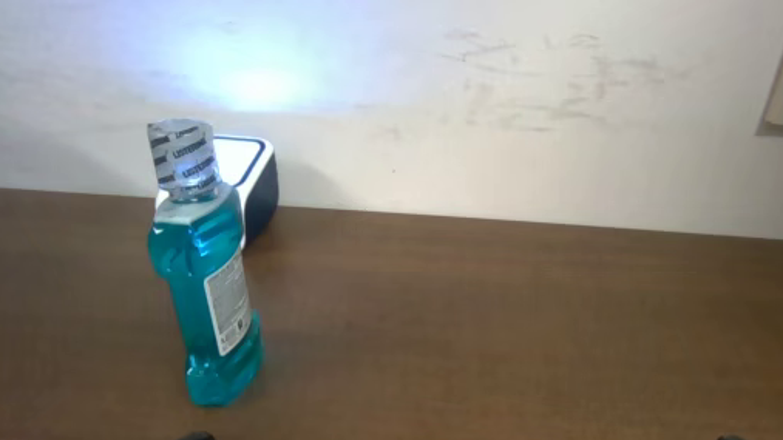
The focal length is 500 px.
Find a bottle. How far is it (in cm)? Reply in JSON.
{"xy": [196, 230], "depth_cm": 27.2}
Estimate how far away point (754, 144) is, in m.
0.58
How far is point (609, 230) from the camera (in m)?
0.63
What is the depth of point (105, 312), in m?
0.41
